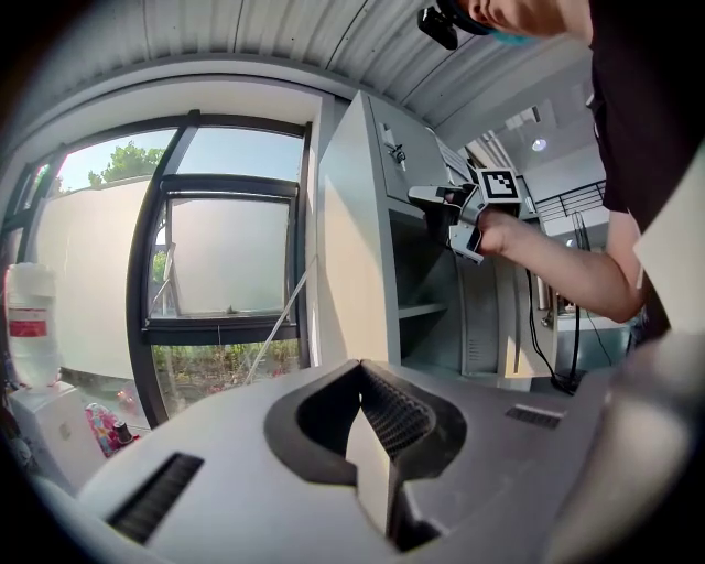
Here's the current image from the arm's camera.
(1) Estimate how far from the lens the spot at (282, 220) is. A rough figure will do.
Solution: It's roughly 39 inches from the lens.
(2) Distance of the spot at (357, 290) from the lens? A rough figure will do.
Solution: The spot at (357, 290) sits about 15 inches away.
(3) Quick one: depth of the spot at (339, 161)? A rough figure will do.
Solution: Roughly 19 inches.
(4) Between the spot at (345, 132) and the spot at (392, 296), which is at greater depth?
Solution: The farther one is the spot at (345, 132).
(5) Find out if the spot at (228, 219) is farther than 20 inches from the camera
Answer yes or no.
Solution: yes
